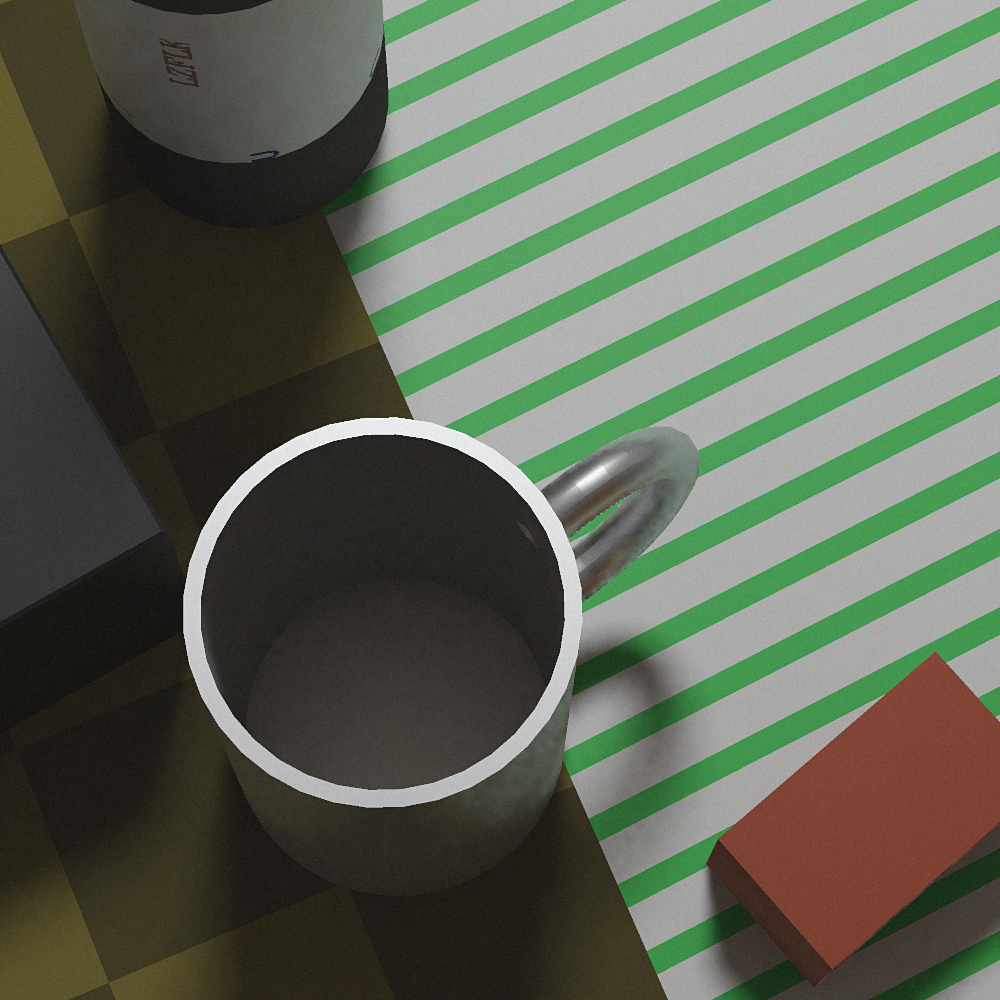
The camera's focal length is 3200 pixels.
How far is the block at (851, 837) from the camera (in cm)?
64.4
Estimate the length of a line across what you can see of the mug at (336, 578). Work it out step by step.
Real size ≈ 6.9 cm
Edge pixels: (208, 520), (572, 687)
Size in pixels = √((572 - 208)² + (687 - 520)²) = 400 px
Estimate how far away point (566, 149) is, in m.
0.689
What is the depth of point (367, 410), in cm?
67.3
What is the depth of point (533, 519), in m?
0.556
